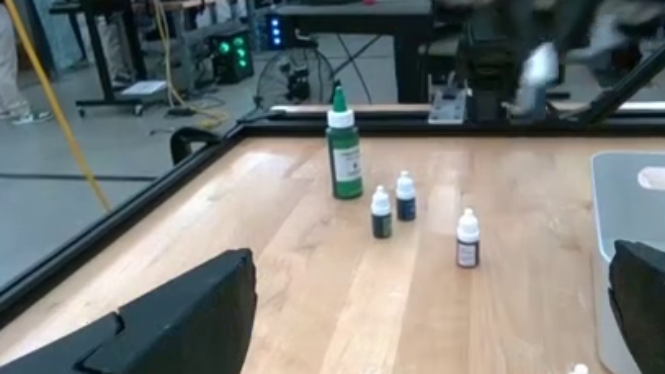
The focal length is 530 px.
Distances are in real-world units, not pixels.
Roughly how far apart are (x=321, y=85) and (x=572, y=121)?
2.856 meters

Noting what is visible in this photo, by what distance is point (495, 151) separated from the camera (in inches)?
26.57

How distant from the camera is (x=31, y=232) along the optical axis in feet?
8.452

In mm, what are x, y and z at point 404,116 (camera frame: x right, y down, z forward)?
(111, -108, 799)

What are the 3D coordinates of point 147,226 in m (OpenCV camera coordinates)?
(-0.191, 0.040, 0.573)

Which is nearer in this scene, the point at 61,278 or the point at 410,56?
the point at 61,278

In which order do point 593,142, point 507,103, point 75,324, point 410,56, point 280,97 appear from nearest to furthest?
point 75,324 < point 593,142 < point 507,103 < point 410,56 < point 280,97

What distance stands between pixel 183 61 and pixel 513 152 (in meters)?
4.143

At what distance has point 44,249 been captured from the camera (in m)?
2.396

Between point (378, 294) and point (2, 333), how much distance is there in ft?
0.941

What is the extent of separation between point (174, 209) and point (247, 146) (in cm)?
21.2

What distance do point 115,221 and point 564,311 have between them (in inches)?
17.28

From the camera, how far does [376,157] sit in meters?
0.698

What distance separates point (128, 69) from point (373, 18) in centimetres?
400.6

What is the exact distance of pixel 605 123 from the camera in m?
0.684

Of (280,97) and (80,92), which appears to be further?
(80,92)

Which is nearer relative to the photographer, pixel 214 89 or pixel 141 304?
pixel 141 304

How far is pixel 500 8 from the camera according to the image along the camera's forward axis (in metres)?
0.396

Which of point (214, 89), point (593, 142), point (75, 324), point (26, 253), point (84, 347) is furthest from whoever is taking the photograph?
point (214, 89)

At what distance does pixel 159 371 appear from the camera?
72 mm

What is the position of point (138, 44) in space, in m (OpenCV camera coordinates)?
(-1.590, -1.176, 4.456)

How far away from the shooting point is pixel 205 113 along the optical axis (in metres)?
4.027

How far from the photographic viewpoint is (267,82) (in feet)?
11.643
